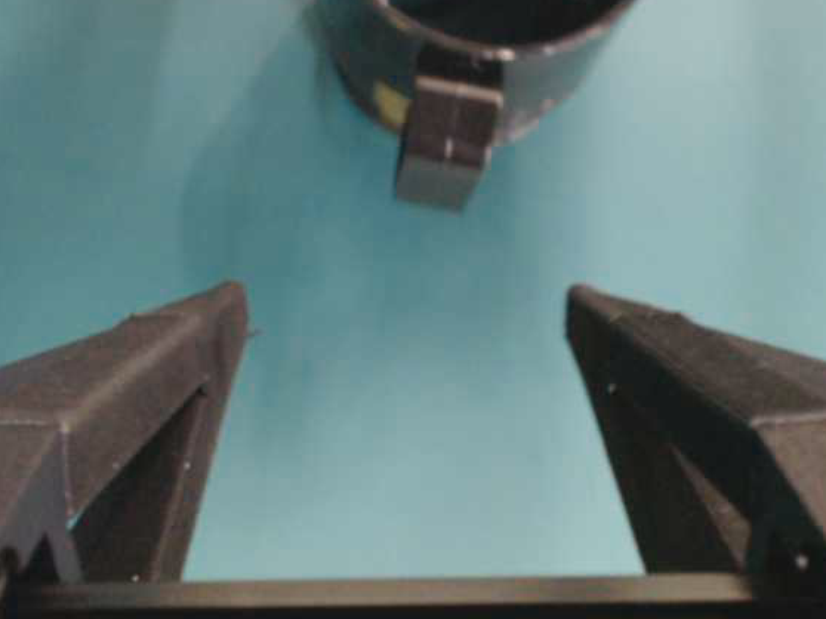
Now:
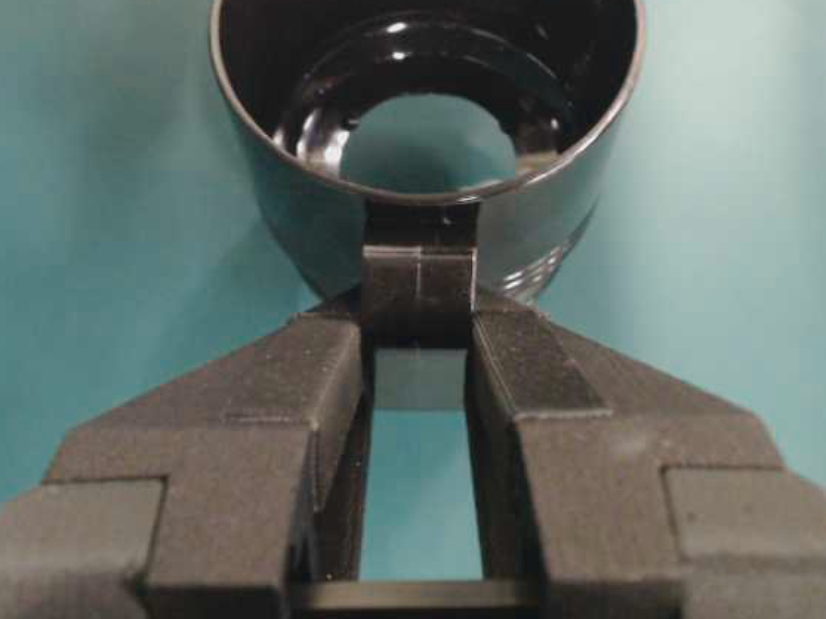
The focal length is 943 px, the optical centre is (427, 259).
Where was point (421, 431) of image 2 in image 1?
out of view
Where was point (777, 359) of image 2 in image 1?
out of view
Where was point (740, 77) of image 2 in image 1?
out of view
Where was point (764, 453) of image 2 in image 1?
out of view
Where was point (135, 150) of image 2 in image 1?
out of view
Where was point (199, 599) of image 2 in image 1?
on the gripper
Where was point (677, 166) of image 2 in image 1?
out of view
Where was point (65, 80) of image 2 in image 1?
out of view
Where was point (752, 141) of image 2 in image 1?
out of view
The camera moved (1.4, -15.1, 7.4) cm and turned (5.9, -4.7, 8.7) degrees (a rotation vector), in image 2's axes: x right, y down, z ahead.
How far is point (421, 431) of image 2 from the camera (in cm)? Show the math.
Match in image 1: out of view, so can't triangulate
Depth ≈ 20.5 cm
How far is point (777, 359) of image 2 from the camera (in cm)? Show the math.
Match in image 1: out of view, so can't triangulate
Depth ≈ 21.0 cm
